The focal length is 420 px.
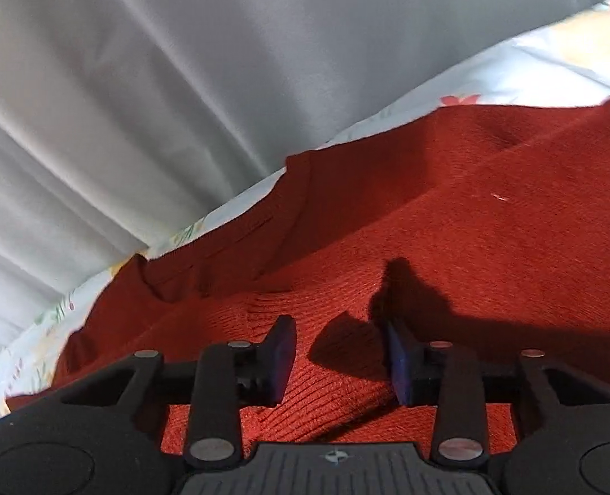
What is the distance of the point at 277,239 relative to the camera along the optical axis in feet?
0.82

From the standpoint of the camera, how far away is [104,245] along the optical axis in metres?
0.43

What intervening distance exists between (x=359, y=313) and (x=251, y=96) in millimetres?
242

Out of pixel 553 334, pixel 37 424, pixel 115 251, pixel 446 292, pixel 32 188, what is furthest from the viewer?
pixel 115 251

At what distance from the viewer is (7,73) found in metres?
0.26

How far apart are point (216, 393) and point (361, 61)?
29.4 centimetres

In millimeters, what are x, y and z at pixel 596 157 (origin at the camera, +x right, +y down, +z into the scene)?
(115, -35, 137)

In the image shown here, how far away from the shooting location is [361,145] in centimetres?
24.6

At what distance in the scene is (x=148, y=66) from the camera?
0.30m

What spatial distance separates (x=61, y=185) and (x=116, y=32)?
6.95 inches

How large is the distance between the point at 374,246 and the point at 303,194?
80mm

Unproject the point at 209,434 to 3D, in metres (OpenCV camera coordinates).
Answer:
(-0.016, 0.030, 0.063)

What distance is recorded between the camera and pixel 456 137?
0.20 meters

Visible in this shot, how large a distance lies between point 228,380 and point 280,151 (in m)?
0.31

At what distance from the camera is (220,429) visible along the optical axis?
0.211 feet

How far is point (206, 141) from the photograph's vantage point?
0.36 meters

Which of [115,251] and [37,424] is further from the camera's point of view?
[115,251]

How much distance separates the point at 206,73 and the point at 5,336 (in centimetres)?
58.6

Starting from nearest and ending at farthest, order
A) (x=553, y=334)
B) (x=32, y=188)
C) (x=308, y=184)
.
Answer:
(x=553, y=334) < (x=308, y=184) < (x=32, y=188)

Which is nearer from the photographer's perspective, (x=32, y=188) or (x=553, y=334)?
(x=553, y=334)

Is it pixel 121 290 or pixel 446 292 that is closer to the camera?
pixel 446 292

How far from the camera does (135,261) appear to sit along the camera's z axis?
348 mm

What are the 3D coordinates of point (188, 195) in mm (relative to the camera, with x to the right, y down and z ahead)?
(-111, -48, 394)
